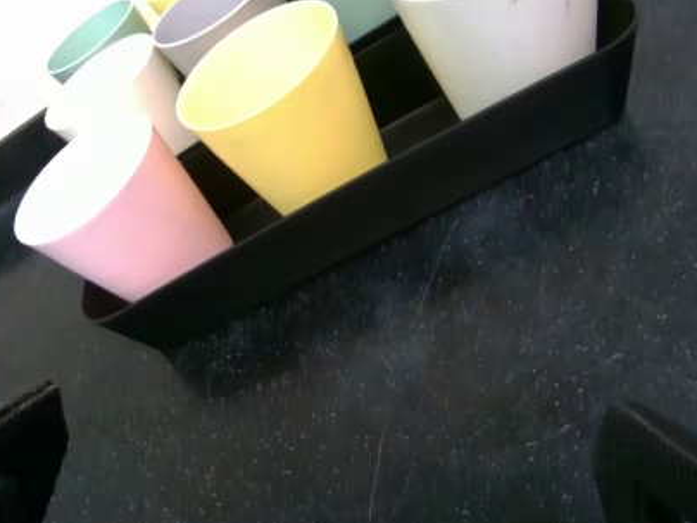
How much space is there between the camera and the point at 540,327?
204mm

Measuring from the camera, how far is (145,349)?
28.9 cm

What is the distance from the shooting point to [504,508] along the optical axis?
0.572 feet

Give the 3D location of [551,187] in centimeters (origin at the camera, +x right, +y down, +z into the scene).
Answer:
(8.3, -3.1, 23.8)

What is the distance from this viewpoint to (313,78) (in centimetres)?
20.6

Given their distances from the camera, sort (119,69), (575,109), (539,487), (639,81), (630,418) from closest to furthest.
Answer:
(630,418), (539,487), (575,109), (639,81), (119,69)

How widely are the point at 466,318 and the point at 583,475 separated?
0.221 ft

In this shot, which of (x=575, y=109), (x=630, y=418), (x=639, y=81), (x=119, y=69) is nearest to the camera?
(x=630, y=418)

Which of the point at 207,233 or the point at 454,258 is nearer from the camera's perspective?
the point at 454,258

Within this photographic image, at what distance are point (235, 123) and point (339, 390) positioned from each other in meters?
0.112

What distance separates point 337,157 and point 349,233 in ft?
0.111

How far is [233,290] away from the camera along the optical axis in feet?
0.833

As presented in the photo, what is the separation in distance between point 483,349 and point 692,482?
5.13 inches

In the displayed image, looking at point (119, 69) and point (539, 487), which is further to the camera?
point (119, 69)

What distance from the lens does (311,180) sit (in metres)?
0.239

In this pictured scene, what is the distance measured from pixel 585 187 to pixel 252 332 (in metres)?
0.157

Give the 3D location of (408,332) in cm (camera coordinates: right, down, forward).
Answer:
(2.3, 2.8, 22.7)

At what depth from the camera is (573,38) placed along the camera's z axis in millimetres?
212

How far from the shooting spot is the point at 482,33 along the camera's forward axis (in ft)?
0.665

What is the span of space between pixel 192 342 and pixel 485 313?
145 mm

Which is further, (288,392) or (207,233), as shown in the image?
(207,233)

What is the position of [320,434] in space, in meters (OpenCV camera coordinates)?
(-0.011, 0.066, 0.216)

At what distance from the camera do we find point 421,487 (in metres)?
0.188
